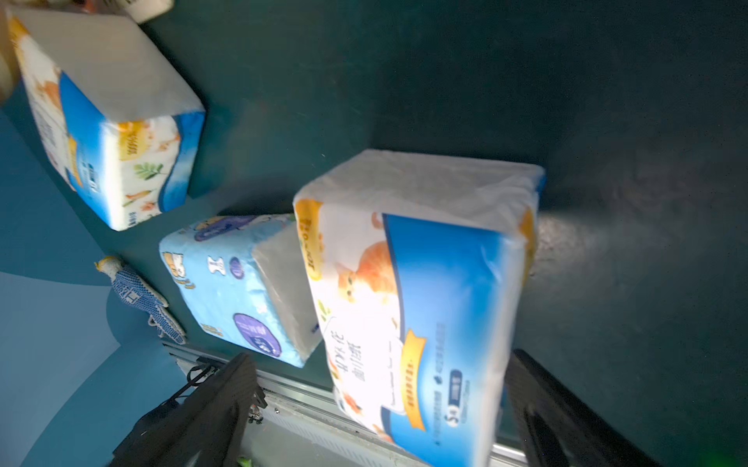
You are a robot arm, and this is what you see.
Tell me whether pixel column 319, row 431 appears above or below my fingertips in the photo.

Pixel column 319, row 431 appears below the fingertips in the photo.

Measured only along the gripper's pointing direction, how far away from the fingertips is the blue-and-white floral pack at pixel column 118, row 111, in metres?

0.108 metres ahead.

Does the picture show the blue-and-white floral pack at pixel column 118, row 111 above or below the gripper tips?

In the picture, the blue-and-white floral pack at pixel column 118, row 111 is above the gripper tips.

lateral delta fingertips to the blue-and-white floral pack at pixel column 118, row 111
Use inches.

From here, 6.3 inches to the left.

